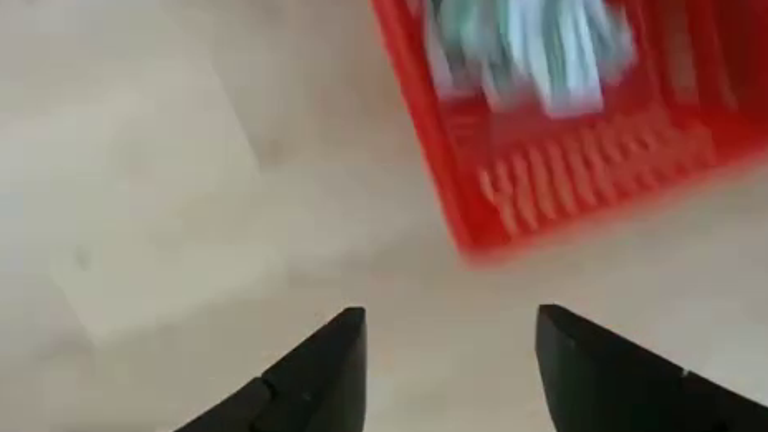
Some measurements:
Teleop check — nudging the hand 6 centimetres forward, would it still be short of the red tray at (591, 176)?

yes

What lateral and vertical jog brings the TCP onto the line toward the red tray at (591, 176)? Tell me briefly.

Move the gripper 5.7 centimetres to the right and 0.9 centimetres up.

